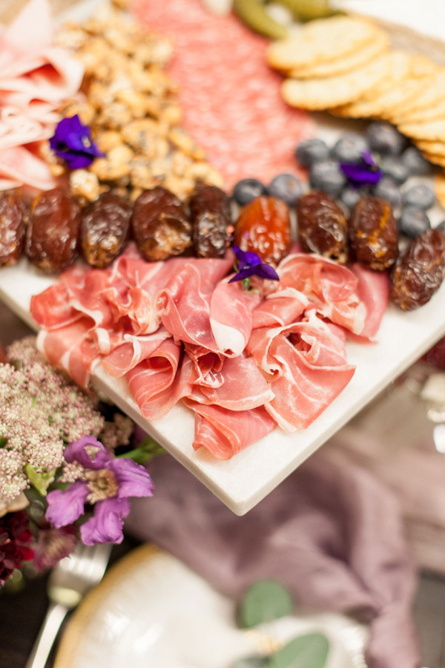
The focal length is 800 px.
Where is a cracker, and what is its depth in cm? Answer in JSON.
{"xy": [321, 43], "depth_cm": 42.0}
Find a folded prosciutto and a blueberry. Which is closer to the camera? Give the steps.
Folded prosciutto: pixel (215, 339), depth ≈ 31.0 cm
Blueberry: pixel (385, 139), depth ≈ 39.8 cm
Compare the depths: 31.0 < 39.8
Answer: folded prosciutto
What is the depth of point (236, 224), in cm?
35.6
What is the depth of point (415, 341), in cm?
34.1
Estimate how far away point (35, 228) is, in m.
0.345
